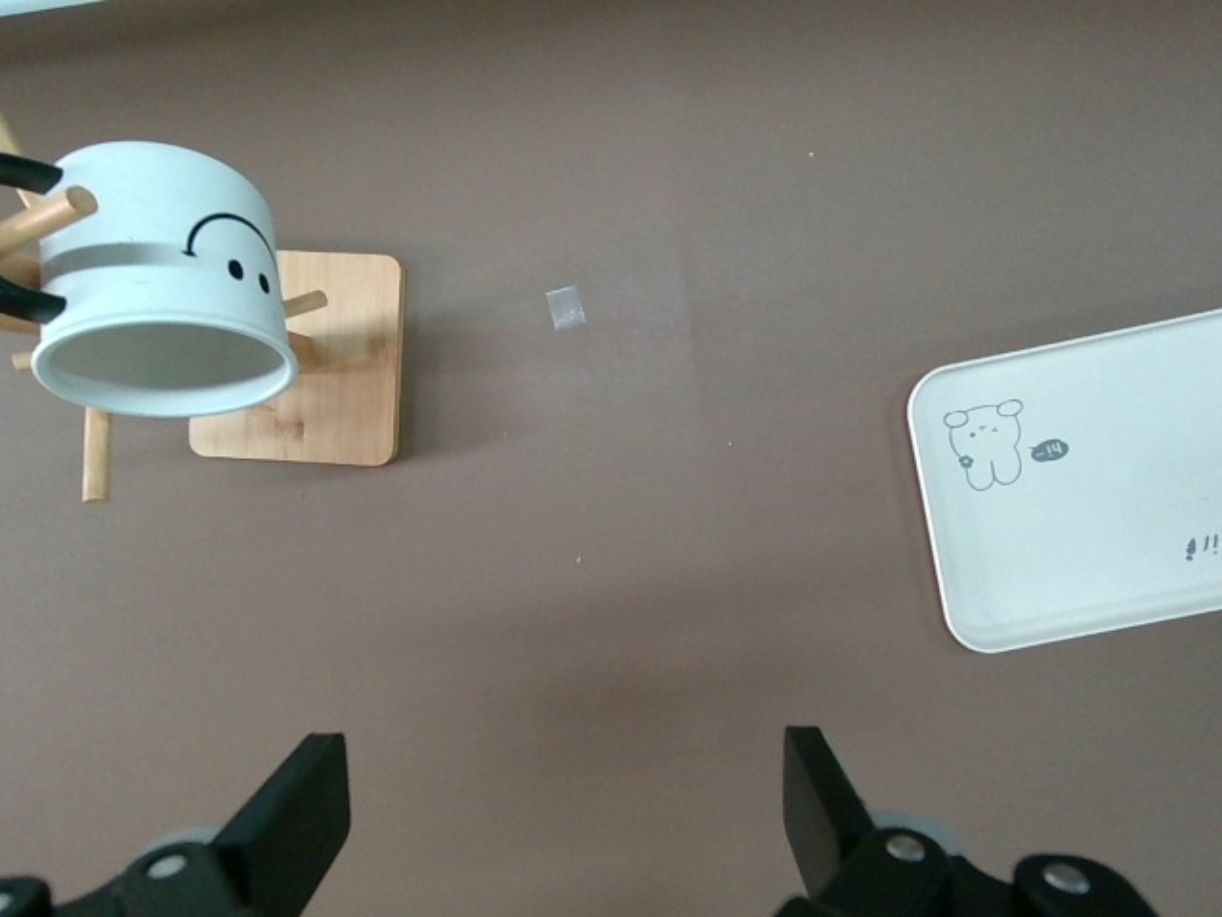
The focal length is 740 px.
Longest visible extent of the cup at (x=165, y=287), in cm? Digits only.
12.1
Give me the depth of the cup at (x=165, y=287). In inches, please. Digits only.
10.9
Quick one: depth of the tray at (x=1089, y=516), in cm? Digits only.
55.0
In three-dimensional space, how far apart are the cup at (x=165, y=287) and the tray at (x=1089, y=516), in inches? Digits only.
23.7
